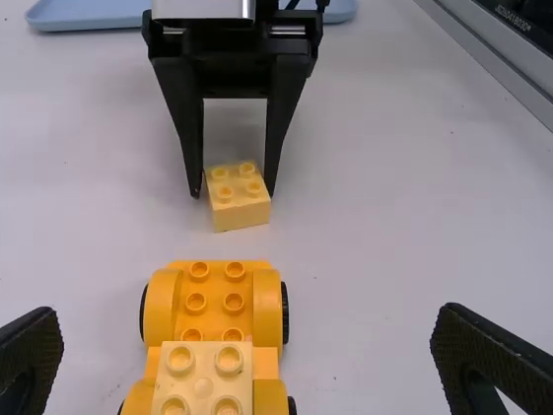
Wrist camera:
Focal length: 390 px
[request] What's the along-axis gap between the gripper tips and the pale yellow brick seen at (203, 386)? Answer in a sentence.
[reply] The remaining forward travel before the fingers are even with the pale yellow brick seen at (203, 386) is 1.2 cm.
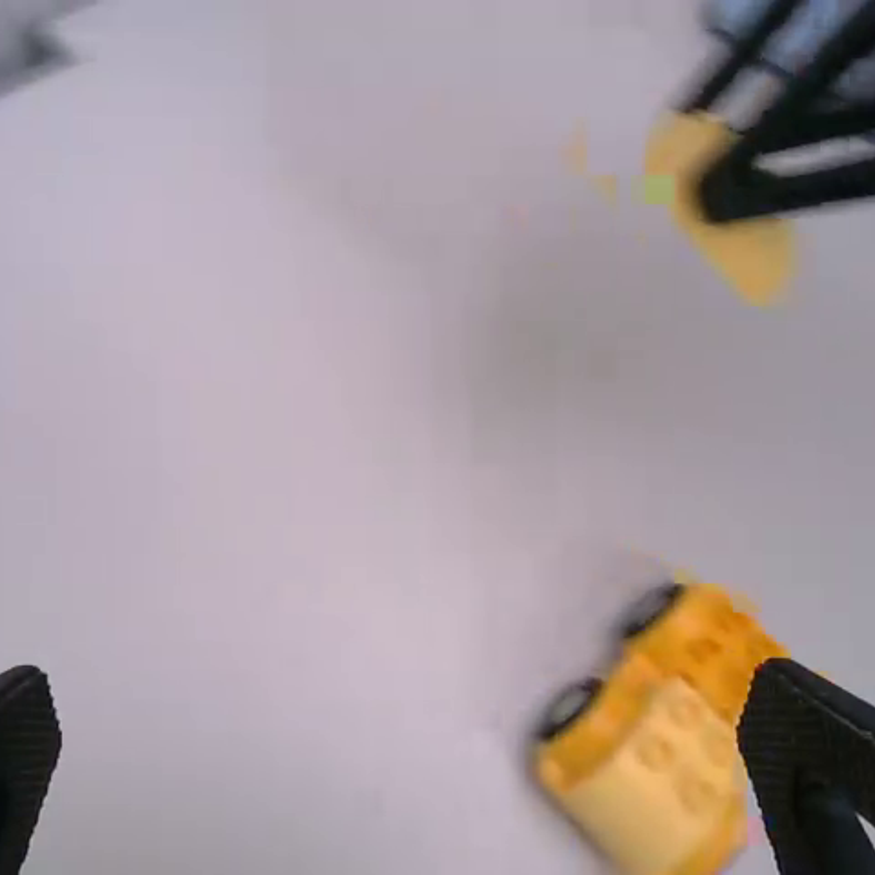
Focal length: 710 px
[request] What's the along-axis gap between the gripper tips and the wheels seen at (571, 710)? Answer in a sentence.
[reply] The remaining forward travel before the fingers are even with the wheels seen at (571, 710) is 9.9 cm.
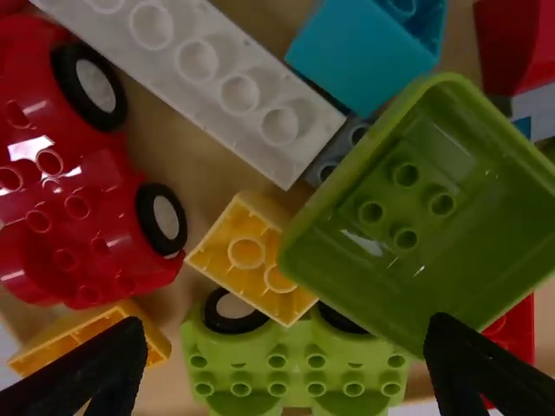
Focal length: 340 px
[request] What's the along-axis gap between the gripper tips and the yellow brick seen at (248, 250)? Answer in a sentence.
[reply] The remaining forward travel before the fingers are even with the yellow brick seen at (248, 250) is 3.1 cm.
